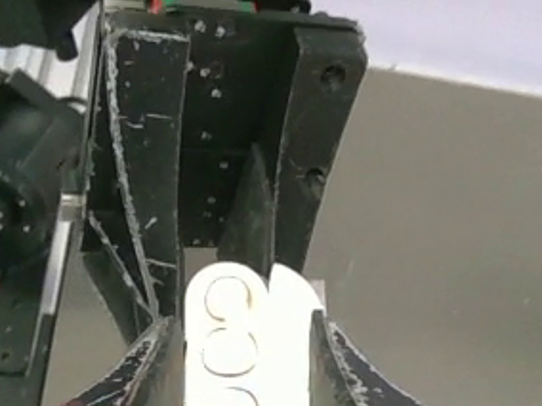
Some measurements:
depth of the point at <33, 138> 0.432 metres
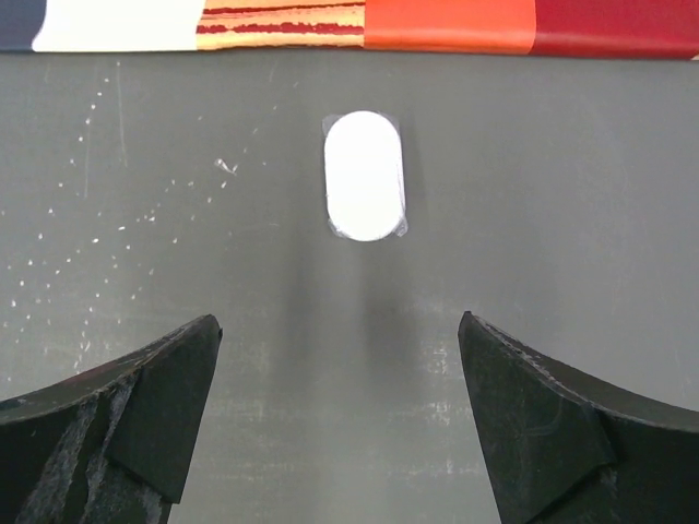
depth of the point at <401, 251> 0.233 metres
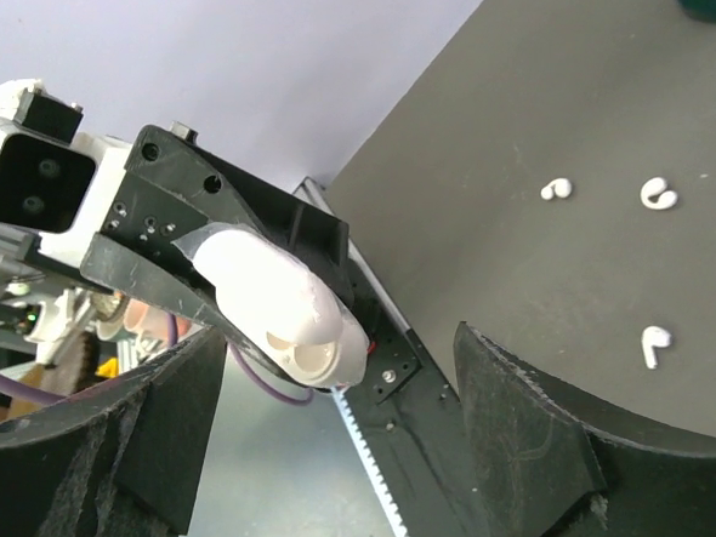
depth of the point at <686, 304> 0.366 metres
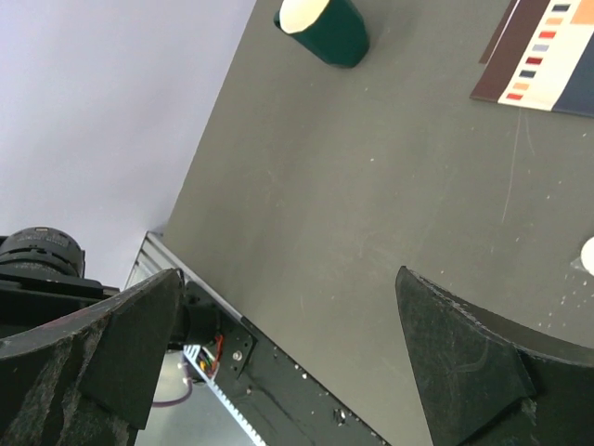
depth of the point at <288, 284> 0.521 metres
